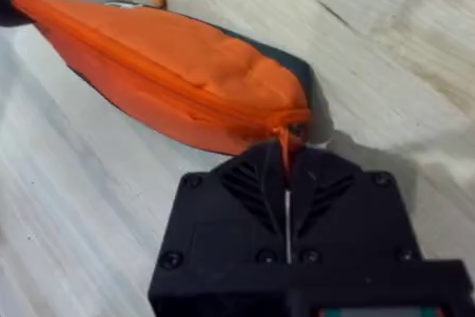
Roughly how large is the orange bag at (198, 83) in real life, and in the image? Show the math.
Real size ≈ 18.9 cm
Opposite edges: (34, 22), (305, 124)
Size in pixels = √((305 − 34)² + (124 − 22)²) = 290 px
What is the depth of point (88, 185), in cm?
35.7
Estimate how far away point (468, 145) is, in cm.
23.1
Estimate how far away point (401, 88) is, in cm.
24.7
